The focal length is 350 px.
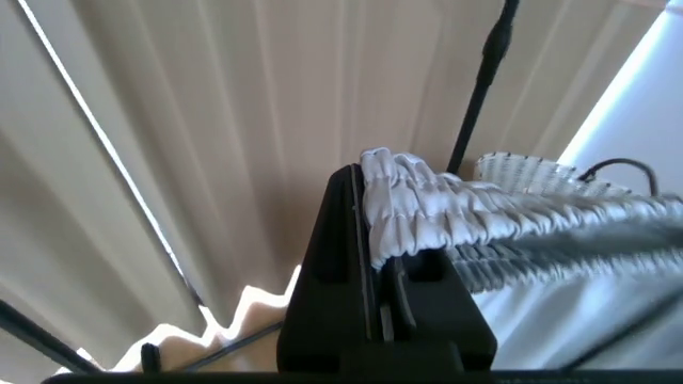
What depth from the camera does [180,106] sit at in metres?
0.59

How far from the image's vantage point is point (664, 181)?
113.2 cm

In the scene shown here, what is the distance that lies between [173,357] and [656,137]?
1613mm

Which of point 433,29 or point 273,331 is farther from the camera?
point 273,331

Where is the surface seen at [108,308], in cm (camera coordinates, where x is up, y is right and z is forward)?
(-27.0, -52.7, 79.9)

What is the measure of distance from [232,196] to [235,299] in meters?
0.41

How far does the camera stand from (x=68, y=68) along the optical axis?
0.42 meters

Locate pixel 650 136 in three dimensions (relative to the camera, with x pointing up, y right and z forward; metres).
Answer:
(0.179, 1.009, 1.118)

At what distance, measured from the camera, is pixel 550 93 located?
100.1 cm

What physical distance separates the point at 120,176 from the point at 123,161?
0.04 meters

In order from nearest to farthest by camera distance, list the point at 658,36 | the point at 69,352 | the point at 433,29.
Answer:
the point at 69,352 → the point at 433,29 → the point at 658,36

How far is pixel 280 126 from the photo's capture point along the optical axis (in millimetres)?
687

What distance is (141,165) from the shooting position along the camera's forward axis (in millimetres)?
557

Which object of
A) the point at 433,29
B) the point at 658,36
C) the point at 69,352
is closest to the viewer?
the point at 69,352

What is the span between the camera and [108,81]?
0.44 meters

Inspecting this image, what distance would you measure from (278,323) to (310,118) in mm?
653

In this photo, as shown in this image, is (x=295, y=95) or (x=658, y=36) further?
(x=658, y=36)

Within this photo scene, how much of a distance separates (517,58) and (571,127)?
533 millimetres

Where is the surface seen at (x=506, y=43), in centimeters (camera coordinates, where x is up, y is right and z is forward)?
(22.6, 25.7, 52.9)

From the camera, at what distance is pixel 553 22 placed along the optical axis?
0.81 m

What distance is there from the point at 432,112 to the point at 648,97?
0.76 metres

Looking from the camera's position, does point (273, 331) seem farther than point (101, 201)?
Yes

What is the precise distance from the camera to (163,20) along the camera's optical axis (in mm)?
489
